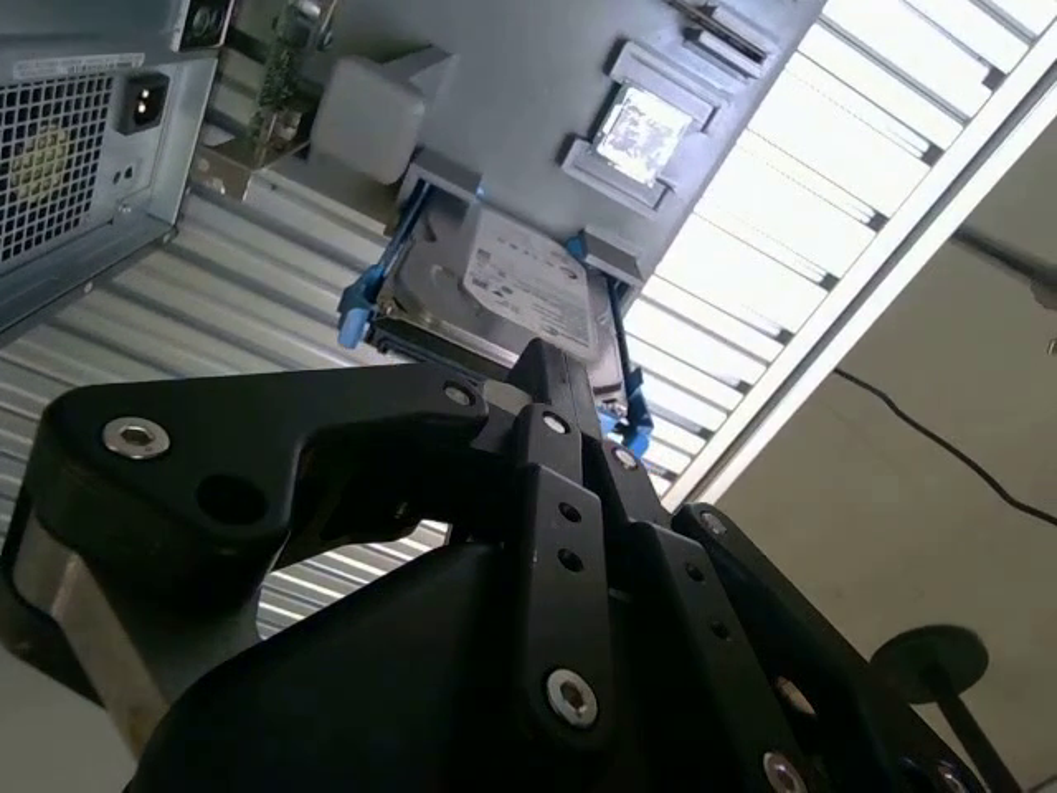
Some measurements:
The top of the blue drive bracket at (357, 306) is sixteen centimetres above the table.
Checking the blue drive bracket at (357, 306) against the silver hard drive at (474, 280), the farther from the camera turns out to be the silver hard drive.
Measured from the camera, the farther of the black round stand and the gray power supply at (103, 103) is the black round stand.
